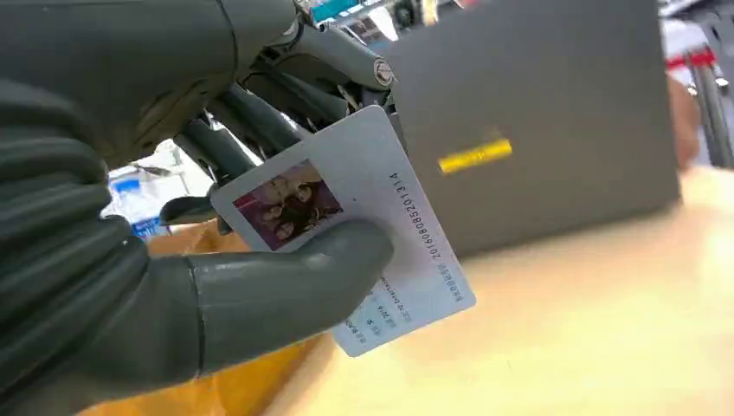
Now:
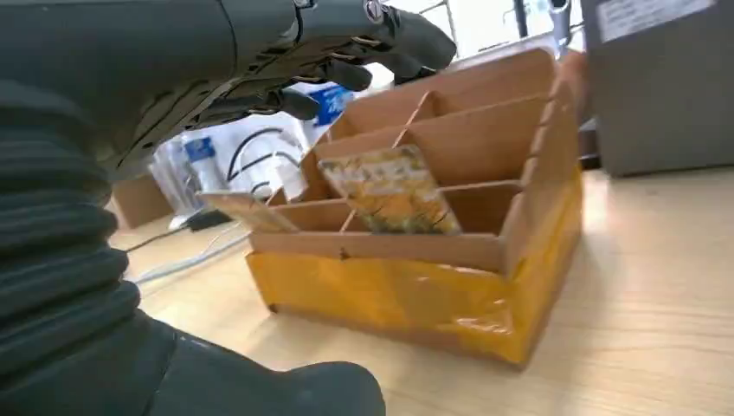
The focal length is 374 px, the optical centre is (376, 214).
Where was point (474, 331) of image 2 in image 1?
out of view
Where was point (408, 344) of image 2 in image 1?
out of view
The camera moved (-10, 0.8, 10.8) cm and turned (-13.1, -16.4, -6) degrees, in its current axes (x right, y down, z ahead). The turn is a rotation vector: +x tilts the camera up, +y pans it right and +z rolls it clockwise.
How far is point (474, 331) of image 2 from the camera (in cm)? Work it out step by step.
Match in image 1: out of view, so can't triangulate
Depth ≈ 18.1 cm
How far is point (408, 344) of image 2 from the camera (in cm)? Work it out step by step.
Match in image 1: out of view, so can't triangulate
Depth ≈ 21.5 cm
